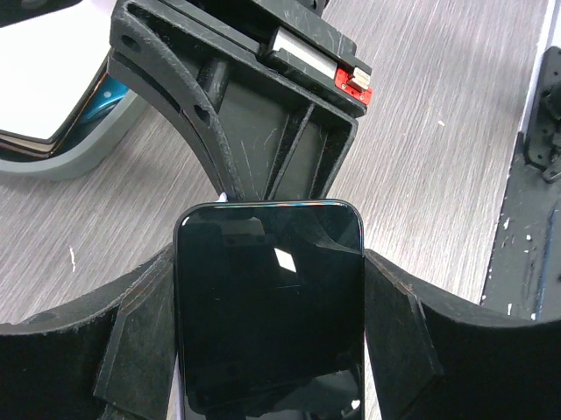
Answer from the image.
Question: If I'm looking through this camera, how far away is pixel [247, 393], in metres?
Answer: ~0.122 metres

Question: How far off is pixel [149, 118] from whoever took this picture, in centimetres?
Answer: ~35.5 centimetres

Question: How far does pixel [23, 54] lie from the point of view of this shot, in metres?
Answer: ~0.288 metres

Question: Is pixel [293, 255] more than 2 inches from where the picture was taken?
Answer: yes

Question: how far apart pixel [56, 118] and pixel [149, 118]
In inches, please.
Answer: ~3.8 inches

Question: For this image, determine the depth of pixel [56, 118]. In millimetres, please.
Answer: ~273 millimetres

